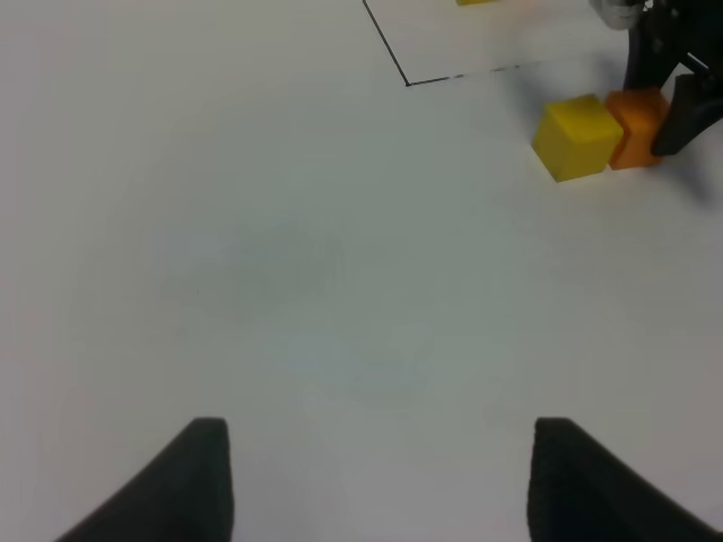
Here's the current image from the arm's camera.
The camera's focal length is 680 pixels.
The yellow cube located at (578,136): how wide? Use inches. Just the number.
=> 2.3
